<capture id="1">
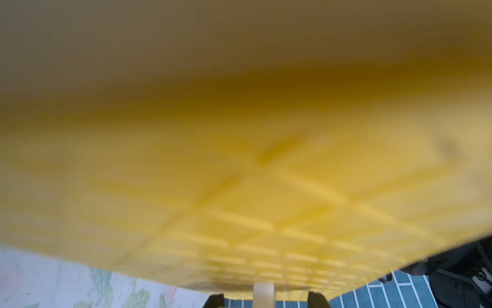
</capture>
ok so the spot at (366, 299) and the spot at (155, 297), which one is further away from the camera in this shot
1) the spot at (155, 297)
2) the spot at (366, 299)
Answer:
2) the spot at (366, 299)
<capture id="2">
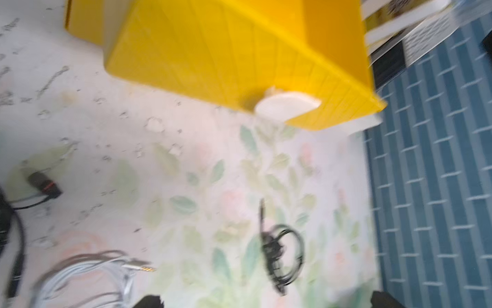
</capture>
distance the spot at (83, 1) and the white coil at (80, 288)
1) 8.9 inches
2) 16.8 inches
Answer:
1) 8.9 inches
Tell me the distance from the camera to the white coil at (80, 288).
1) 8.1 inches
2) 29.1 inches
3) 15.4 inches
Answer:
1) 8.1 inches
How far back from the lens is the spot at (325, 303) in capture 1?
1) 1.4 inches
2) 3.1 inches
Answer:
2) 3.1 inches
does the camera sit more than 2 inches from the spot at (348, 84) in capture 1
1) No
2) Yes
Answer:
1) No
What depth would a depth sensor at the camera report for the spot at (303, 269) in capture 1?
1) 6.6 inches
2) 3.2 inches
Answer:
2) 3.2 inches
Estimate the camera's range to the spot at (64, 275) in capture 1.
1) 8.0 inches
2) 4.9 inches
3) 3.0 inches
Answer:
1) 8.0 inches
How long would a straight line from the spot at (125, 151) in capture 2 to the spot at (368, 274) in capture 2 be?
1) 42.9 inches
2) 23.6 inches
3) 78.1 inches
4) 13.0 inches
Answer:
2) 23.6 inches
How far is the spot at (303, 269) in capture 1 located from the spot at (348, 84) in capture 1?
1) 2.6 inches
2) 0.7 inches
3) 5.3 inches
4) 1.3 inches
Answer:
1) 2.6 inches
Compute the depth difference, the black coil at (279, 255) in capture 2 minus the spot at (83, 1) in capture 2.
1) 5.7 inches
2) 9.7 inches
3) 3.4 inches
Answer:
1) 5.7 inches
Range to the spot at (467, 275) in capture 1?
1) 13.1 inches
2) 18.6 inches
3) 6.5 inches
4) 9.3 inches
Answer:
3) 6.5 inches
